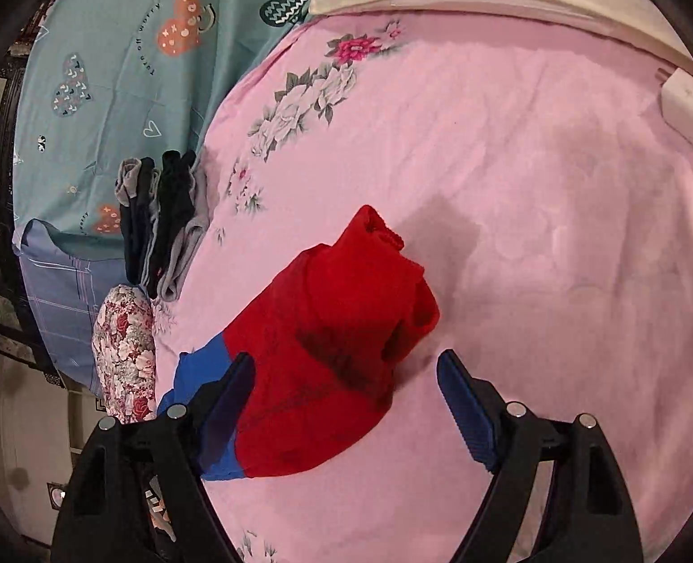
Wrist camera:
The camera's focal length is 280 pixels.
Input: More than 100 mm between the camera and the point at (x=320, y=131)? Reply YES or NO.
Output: YES
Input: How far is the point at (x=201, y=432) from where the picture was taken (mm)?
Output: 65 mm
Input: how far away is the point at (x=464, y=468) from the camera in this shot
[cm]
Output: 9.7 cm
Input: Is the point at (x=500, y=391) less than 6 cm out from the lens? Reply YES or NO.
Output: NO
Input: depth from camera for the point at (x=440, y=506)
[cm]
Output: 9.5 cm
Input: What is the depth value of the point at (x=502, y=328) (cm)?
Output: 11.1 cm
